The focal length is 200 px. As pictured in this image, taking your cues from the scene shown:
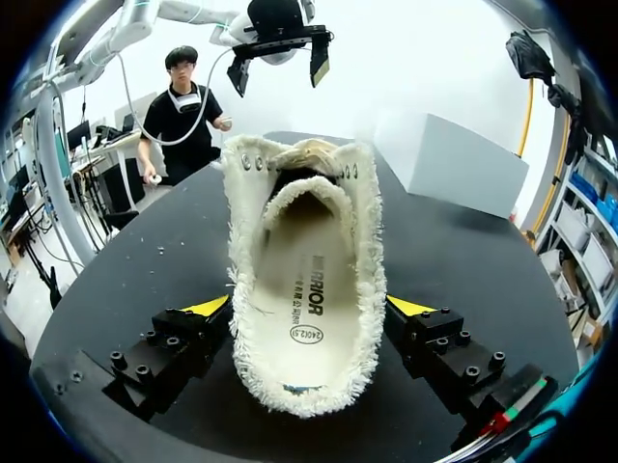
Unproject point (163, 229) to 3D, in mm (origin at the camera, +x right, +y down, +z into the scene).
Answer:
(-167, 0, 191)

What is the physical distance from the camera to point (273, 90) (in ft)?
3.915

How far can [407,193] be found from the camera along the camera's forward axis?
0.310 m

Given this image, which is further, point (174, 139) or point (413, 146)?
point (174, 139)

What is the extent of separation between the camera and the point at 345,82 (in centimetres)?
109.1

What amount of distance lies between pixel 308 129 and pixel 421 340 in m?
1.491

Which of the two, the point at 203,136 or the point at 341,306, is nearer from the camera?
the point at 341,306

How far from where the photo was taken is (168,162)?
1028mm

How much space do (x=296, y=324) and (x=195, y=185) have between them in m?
0.280

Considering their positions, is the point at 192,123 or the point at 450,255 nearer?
the point at 450,255

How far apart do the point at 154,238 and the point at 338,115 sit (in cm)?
138.4

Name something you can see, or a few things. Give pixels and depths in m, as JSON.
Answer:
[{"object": "printed insole", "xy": [304, 300], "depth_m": 0.107}]

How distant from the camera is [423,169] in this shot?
0.285m

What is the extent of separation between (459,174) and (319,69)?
0.277 meters

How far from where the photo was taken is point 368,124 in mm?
1252

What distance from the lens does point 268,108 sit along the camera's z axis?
1.285 meters

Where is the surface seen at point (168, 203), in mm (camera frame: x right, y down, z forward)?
(-200, -36, 238)

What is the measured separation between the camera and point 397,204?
0.904 ft
